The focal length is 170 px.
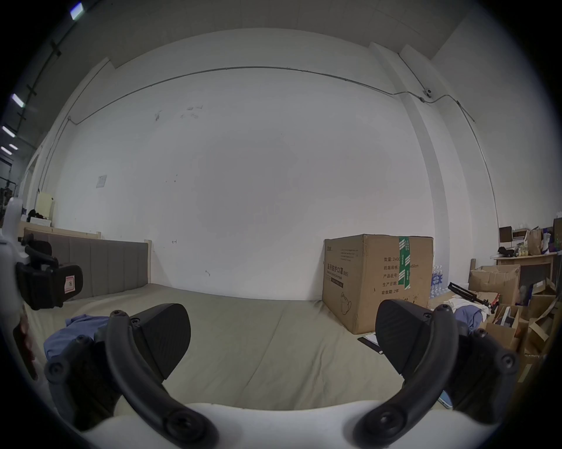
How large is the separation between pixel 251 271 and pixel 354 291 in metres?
0.778

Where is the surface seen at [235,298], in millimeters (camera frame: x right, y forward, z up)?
(-341, 1139, -555)

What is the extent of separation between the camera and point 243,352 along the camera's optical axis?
0.492m

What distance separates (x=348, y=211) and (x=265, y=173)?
0.784 meters

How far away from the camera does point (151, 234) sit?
3.979 ft

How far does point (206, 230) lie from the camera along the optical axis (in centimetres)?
126.0

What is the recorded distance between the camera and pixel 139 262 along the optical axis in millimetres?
1004

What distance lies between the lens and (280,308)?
1.015m

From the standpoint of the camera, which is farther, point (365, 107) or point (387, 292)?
point (365, 107)

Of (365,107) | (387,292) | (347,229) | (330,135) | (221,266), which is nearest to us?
(387,292)

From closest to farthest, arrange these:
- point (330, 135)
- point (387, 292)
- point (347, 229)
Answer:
point (387, 292)
point (347, 229)
point (330, 135)

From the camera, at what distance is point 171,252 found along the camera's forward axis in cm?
121.0

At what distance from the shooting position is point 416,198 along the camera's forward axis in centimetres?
146.2

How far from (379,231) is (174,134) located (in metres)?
2.272

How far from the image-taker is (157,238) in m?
1.214

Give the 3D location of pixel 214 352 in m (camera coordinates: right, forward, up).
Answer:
(-0.238, 0.455, -0.464)

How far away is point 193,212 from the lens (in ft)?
4.173

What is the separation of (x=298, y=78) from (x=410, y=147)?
169.1 centimetres

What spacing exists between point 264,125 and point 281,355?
5.667 ft

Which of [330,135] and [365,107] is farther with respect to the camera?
[365,107]

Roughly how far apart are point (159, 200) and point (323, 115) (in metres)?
1.854

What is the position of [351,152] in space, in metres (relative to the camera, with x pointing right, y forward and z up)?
(0.705, 1.454, 0.720)
